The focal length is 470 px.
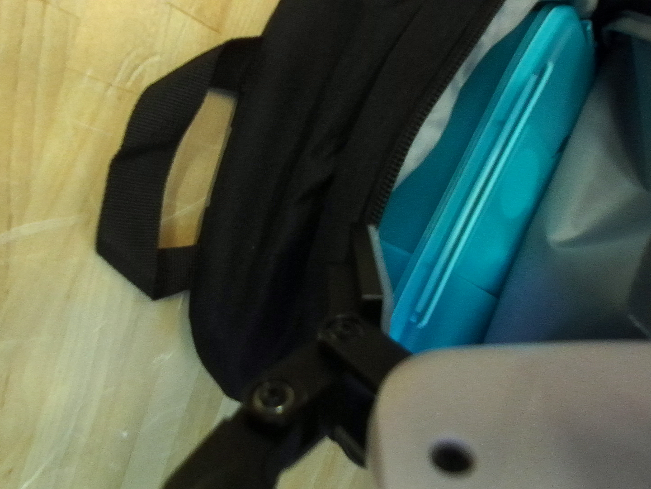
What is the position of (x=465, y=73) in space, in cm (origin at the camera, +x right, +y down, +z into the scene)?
(6.1, -7.5, 20.8)

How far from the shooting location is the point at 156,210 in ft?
0.683

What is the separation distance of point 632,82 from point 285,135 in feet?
0.680

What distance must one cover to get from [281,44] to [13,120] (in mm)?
115

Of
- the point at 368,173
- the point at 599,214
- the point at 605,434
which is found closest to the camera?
the point at 605,434

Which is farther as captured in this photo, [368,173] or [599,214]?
[599,214]

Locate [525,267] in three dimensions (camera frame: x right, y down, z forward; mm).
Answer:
(123, 14, 296)

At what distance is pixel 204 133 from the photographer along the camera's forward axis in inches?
8.65

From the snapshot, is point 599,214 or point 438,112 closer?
point 438,112

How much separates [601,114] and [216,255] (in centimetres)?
23.8

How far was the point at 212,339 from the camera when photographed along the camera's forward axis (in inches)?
9.78

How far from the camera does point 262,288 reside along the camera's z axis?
23.9cm

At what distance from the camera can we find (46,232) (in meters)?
0.183

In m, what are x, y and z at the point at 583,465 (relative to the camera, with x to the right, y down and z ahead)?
(0.035, 0.030, 0.066)

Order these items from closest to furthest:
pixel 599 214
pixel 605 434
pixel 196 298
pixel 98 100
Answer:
pixel 605 434 < pixel 98 100 < pixel 196 298 < pixel 599 214

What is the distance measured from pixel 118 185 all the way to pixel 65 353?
3.19 inches

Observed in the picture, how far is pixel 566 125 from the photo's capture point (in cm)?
28.0

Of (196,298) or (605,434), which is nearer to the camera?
(605,434)

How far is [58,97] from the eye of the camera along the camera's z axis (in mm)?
168

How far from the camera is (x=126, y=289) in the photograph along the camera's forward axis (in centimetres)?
22.1

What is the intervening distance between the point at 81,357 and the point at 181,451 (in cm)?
11.3

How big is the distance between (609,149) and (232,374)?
0.832 feet

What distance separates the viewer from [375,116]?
205 mm
